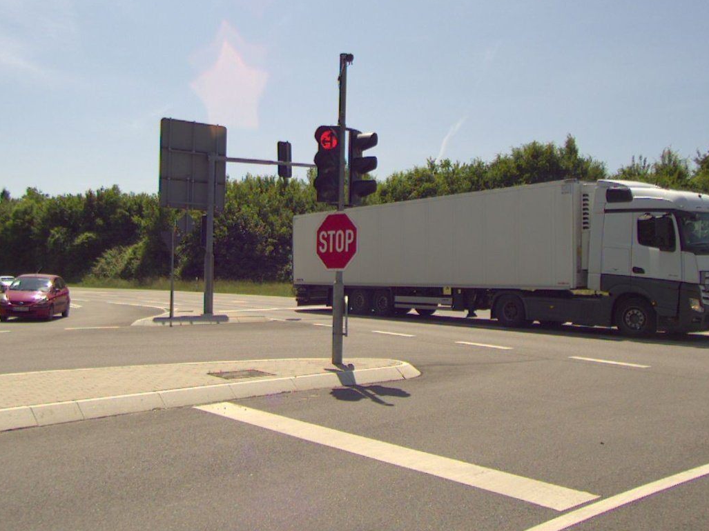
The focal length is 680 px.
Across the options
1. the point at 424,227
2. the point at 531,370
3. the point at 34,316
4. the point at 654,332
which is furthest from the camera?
the point at 424,227

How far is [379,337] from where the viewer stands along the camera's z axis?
15.6 m

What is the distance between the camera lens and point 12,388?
7.09 meters

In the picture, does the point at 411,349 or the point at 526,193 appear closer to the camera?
the point at 411,349

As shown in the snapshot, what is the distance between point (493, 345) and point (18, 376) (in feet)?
31.7

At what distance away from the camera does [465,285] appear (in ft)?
75.2

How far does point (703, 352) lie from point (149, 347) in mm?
10482

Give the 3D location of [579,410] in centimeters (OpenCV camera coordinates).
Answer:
(243, 153, 780)

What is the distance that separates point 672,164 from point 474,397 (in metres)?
53.5

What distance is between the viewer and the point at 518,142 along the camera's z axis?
2481 inches

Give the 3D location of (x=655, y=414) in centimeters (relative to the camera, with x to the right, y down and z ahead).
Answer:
(323, 157, 786)

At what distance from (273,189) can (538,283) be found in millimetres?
48148

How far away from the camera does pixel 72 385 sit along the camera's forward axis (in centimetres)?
751

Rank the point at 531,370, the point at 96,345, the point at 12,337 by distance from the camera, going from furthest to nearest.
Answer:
the point at 12,337, the point at 96,345, the point at 531,370

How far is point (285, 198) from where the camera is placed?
6520cm

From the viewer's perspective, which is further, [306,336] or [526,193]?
[526,193]

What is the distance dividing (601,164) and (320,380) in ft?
178

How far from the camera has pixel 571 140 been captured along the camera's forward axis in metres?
61.5

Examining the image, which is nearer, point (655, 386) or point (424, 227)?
point (655, 386)

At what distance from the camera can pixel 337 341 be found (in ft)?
47.5

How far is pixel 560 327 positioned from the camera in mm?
18954

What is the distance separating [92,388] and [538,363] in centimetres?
757

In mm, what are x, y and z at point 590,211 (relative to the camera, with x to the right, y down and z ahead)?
(6103, -1370, 18846)
